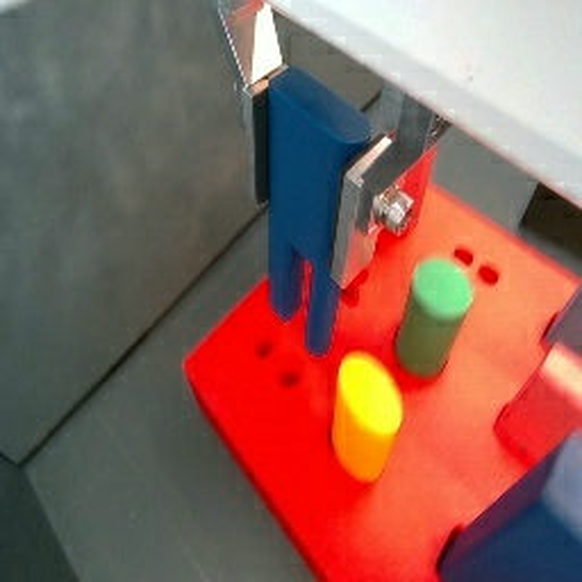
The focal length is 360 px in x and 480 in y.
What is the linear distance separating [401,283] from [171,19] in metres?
0.27

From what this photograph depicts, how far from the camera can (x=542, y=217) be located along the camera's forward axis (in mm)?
331

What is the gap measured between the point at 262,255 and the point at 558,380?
9.67 inches

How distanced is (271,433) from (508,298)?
17.9 centimetres

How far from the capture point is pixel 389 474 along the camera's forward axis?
19.8 cm

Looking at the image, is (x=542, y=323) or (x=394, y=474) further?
(x=542, y=323)

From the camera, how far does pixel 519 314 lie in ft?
0.79

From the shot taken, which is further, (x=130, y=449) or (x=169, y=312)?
(x=169, y=312)

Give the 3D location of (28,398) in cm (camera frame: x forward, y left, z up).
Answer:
(26.1, 19.0, -5.9)

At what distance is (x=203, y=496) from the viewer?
245mm

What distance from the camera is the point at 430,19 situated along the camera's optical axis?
0.232ft

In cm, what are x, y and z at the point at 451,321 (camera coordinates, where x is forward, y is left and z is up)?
(18.8, -8.9, -1.1)

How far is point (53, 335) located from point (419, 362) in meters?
0.27

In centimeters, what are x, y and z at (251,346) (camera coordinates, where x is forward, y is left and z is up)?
(24.3, 2.3, -2.7)

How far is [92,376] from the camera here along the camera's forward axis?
0.933ft

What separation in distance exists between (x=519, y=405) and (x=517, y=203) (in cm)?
24.2

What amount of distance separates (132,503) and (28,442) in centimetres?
9.0

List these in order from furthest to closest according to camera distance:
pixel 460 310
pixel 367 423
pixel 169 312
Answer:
pixel 169 312 > pixel 460 310 > pixel 367 423

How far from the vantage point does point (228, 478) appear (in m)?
0.25

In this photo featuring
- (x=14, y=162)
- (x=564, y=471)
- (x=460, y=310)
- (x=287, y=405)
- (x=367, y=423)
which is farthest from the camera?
(x=14, y=162)

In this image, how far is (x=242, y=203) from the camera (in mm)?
359

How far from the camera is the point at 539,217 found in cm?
33.2

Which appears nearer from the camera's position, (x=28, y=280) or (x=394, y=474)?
(x=394, y=474)
